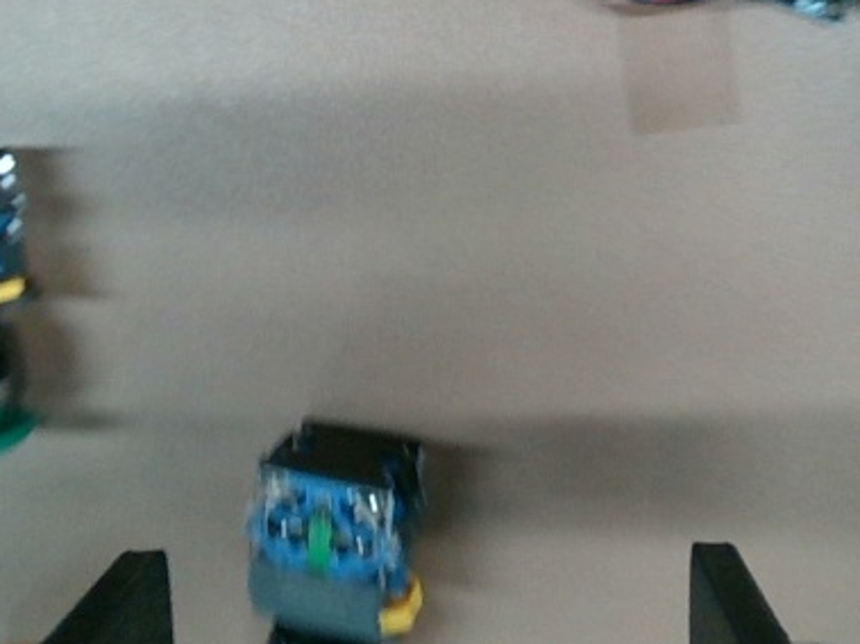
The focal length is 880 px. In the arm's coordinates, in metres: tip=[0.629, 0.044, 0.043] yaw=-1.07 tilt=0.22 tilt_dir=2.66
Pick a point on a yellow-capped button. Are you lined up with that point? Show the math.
Yellow-capped button: at (325, 588)
Going straight down, the gripper lands at: (491, 437)
Gap right in the picture ≈ -0.034 m
Gap up in the picture ≈ -0.026 m
Picture right, in the arm's axes = (cos(yaw), sin(yaw)) = (cos(-1.07), sin(-1.07)) = (0.480, -0.877)
Picture up, in the arm's axes = (-sin(yaw), cos(yaw)) = (0.877, 0.480)
Move = gap right × picture right + gap up × picture up = -0.034 × (0.480, -0.877) + (-0.026) × (0.877, 0.480) = (-0.039, 0.017) m
New position = tip + move = (0.629, 0.044) + (-0.039, 0.017) = (0.590, 0.061) m
Distance to move = √((-0.039)² + 0.017²) = 0.043 m
Lined up (within 0.02 m)? 0.043 ≥ 0.02, so no
